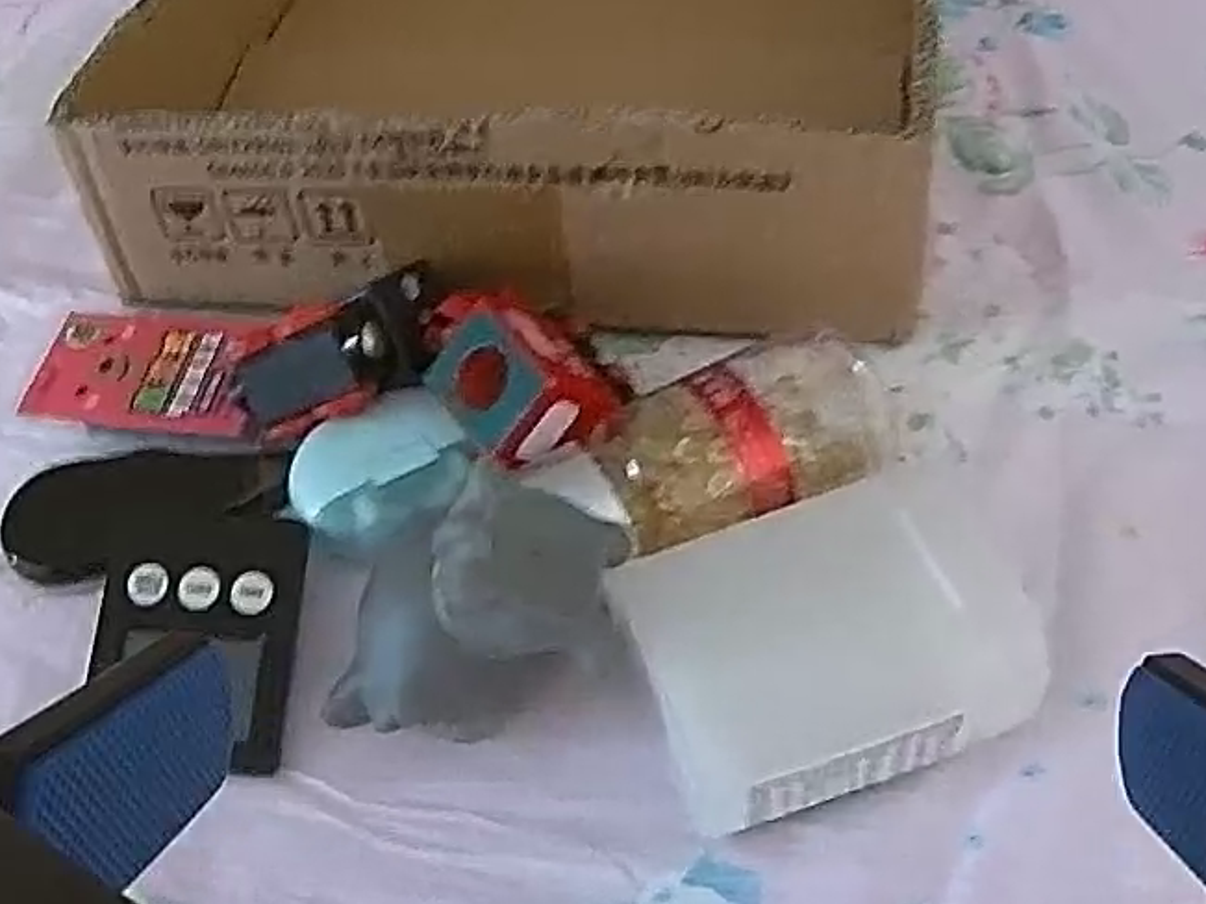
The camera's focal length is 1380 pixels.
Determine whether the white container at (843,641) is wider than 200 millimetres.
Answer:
No.
